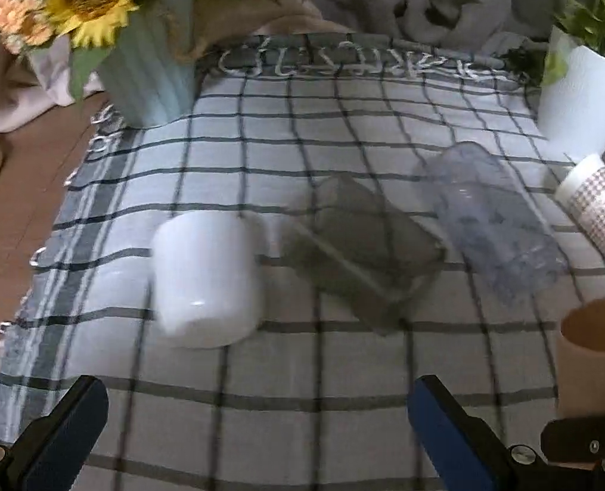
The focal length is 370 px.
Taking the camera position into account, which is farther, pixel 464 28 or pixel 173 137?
pixel 464 28

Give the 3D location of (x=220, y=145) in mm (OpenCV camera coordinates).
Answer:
(-83, -105, 365)

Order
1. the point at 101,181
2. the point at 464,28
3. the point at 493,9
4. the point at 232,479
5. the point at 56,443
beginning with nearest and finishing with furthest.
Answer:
the point at 56,443
the point at 232,479
the point at 101,181
the point at 493,9
the point at 464,28

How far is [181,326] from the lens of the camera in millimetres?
192

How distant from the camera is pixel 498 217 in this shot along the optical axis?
0.225 m

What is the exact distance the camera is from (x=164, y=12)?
0.285 m

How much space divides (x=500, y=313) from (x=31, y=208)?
462mm

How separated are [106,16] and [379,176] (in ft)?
0.910

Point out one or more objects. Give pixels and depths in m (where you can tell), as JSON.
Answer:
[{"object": "patterned paper cup", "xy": [599, 206]}, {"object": "sunflower vase", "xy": [149, 66], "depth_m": 0.329}, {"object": "white plant pot", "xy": [584, 96]}, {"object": "clear plastic cup", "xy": [495, 221]}, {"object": "cloth", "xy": [262, 466], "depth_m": 0.178}, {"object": "white mug", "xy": [205, 280], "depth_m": 0.192}]

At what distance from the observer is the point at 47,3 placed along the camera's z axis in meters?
0.192

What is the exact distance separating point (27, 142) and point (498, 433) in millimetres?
646

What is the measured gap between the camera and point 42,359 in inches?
8.26

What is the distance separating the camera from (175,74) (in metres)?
0.361

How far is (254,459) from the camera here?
0.592 ft

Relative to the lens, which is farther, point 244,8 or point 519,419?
point 244,8

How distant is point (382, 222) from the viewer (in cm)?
22.4

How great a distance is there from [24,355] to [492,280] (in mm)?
351

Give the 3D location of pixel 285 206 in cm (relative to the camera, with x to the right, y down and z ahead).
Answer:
(-1.4, -3.3, 30.5)
